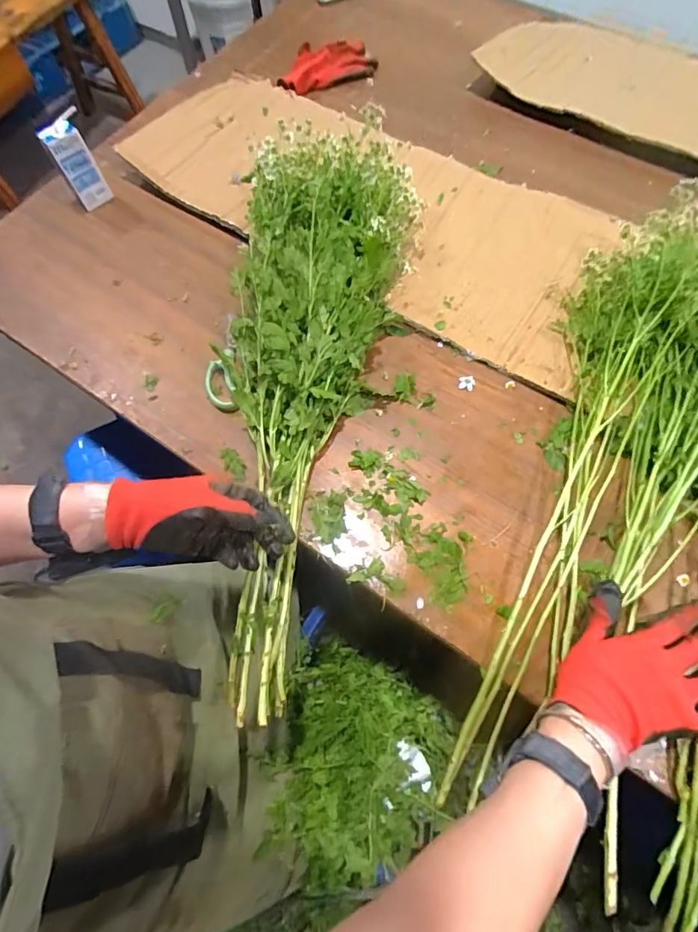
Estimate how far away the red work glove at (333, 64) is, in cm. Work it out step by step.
Edges: (277, 85), (374, 57)
Physical size ≈ 18.6 cm
Size in the image = √((374 − 277)² + (85 − 57)²) = 101 px
Focal length ≈ 460 px
Distance from the camera = focal length × physical size / size in the image = 460 × 18.6 / 101 = 84.7 cm
